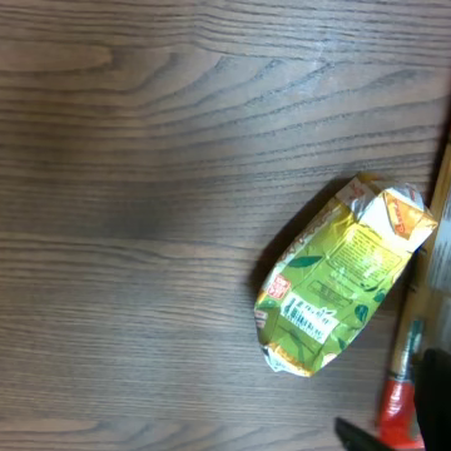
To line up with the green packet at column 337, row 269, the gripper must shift right.
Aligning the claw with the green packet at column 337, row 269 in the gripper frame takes 8.5 cm to the right and 5.9 cm down.
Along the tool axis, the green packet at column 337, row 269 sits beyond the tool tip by 13.8 cm.
